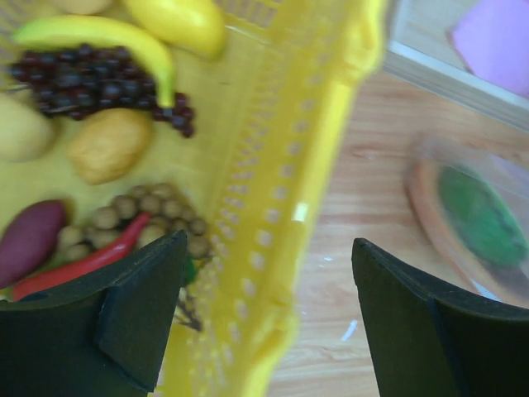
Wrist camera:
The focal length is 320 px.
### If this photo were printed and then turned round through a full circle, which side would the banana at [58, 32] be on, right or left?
left

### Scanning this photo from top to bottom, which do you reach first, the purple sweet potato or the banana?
the banana

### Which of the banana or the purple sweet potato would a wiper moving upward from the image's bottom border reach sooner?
the purple sweet potato

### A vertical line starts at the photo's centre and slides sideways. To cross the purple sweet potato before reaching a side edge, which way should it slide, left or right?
left

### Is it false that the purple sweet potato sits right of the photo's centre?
yes

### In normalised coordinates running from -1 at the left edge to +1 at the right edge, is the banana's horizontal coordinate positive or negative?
negative

